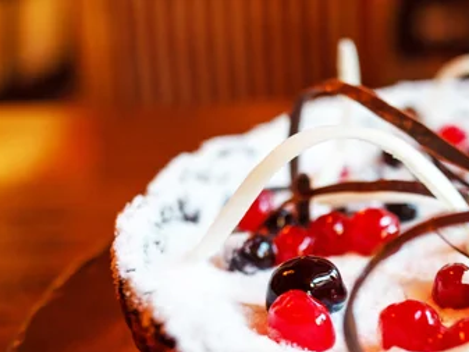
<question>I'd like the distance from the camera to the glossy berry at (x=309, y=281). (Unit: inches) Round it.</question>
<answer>12 in</answer>
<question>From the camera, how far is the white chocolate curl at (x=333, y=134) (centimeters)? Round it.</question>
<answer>31 cm</answer>
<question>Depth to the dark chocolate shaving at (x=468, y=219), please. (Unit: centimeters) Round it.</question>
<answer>27 cm</answer>
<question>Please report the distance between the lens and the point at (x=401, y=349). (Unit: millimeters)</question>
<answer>294 mm</answer>
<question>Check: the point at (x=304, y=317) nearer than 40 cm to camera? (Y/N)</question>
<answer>Y</answer>
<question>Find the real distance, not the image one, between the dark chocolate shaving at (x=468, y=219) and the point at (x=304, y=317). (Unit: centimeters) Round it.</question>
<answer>4 cm</answer>
